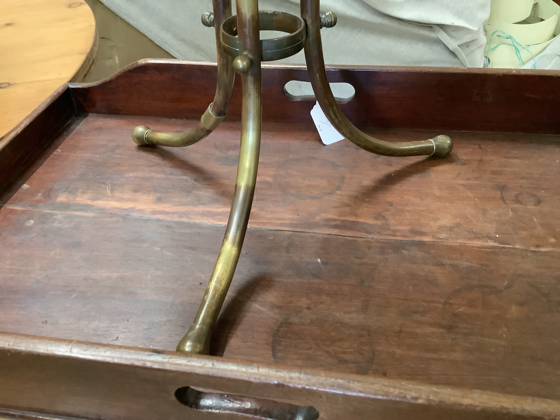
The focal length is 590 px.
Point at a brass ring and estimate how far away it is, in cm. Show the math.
Location: (268, 44)
Edge pixels: (220, 37), (304, 34)
Size in pixels = √((304 − 220)² + (37 − 34)²) = 84 px
Actual size ≈ 8.0 cm
Distance from the camera = focal length × actual size ÷ size in pixels = 590 × 8.0 ÷ 84 = 56.2 cm
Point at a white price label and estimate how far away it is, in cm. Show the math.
Location: (325, 126)
Edge pixels: (313, 107), (334, 142)
Size in pixels = √((334 − 313)² + (142 − 107)²) = 41 px
Actual size ≈ 5.0 cm
Distance from the camera = focal length × actual size ÷ size in pixels = 590 × 5.0 ÷ 41 = 72.0 cm
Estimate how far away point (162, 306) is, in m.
0.55
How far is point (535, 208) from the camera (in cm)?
61.6
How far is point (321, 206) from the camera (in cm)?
63.1
